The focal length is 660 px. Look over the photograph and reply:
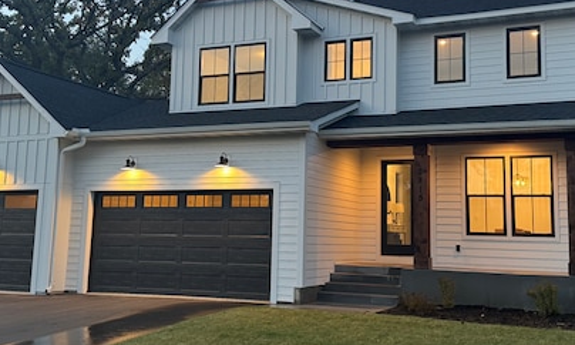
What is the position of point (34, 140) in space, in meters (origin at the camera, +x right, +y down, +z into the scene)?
(-5.47, -0.70, 14.42)

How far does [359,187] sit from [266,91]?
2.86 metres

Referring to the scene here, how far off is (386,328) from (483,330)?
129 centimetres

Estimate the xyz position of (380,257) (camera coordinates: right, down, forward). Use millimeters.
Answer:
(1914, 1732, 13668)

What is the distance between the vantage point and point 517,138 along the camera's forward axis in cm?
1132

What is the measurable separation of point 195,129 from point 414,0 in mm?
6491

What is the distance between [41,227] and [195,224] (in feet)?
11.3

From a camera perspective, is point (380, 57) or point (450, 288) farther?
point (380, 57)

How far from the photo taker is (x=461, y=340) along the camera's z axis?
8.10m

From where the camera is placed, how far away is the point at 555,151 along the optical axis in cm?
1199

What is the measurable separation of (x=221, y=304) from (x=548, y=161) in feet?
21.3

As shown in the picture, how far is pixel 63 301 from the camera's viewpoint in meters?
12.8

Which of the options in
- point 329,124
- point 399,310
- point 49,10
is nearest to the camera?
point 399,310

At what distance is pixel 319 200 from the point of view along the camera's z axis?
41.2 ft

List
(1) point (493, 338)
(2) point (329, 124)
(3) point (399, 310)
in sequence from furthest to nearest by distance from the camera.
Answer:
(2) point (329, 124)
(3) point (399, 310)
(1) point (493, 338)

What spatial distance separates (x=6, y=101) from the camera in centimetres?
1486

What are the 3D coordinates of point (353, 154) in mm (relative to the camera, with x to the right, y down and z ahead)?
(1391, -376, 13910)

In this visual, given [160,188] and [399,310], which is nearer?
[399,310]

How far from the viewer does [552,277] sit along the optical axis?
10639mm

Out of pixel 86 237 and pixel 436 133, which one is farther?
pixel 86 237

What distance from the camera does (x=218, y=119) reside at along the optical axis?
44.8 ft

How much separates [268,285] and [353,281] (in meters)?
1.61

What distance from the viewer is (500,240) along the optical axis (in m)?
12.3
